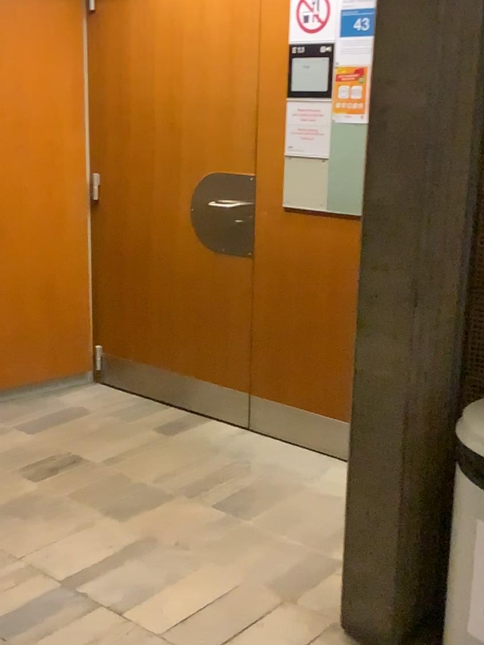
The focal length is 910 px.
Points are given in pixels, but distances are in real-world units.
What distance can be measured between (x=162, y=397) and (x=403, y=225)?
2305 millimetres

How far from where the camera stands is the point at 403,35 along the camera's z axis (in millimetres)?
2193

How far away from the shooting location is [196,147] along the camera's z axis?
3985mm

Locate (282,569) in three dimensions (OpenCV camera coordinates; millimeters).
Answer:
(129, 787, 2950)

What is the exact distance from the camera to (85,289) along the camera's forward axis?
4596mm

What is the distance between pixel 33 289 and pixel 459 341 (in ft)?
7.77

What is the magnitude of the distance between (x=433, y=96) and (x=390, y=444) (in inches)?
35.2

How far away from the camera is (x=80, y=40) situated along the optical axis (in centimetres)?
428

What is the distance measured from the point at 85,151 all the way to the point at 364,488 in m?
2.59

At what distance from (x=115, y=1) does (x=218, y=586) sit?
106 inches

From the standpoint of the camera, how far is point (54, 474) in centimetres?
356

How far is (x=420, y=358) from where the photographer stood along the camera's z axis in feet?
8.05

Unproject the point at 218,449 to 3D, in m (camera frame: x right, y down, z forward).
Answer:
(-0.10, 0.54, 3.91)

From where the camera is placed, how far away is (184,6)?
3883mm

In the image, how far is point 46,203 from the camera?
4.31 metres

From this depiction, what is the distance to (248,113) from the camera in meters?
3.78

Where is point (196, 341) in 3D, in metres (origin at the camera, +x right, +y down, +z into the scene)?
(-0.21, 0.09, 4.21)
